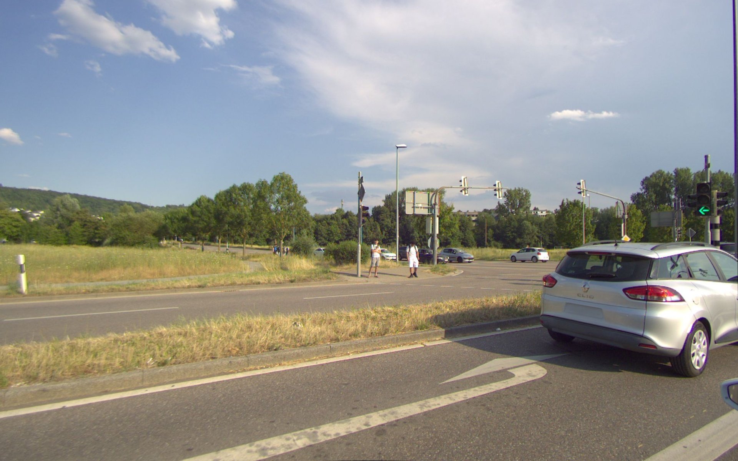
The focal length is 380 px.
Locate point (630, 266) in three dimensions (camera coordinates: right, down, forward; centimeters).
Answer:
(273, 34, 400)

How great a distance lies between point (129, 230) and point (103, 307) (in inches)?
3043

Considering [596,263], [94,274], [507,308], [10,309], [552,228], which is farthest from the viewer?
[552,228]

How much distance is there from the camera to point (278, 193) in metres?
36.5

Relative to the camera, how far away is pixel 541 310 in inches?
172

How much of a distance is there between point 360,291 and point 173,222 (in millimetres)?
74897

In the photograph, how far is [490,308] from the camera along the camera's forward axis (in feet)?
22.5

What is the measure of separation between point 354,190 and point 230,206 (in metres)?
31.7

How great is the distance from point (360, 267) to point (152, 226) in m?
73.8

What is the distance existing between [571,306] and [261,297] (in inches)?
293

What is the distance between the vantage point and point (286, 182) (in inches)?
1487

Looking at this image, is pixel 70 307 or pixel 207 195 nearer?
pixel 70 307

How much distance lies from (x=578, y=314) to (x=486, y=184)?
25.6 m

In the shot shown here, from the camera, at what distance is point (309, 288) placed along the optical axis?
473 inches

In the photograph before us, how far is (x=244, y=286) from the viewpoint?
42.4 ft

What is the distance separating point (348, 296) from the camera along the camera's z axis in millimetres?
9918

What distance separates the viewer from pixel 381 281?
14483mm

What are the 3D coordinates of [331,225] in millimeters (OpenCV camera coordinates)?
(-7899, -1506, 74965)

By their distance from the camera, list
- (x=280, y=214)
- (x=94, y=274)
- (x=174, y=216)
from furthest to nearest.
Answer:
(x=174, y=216)
(x=280, y=214)
(x=94, y=274)

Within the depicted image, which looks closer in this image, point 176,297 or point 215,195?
point 176,297

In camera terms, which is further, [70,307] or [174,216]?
[174,216]

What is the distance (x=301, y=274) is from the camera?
47.5 ft

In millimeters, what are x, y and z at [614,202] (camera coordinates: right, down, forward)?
(22354, -2730, 34854)
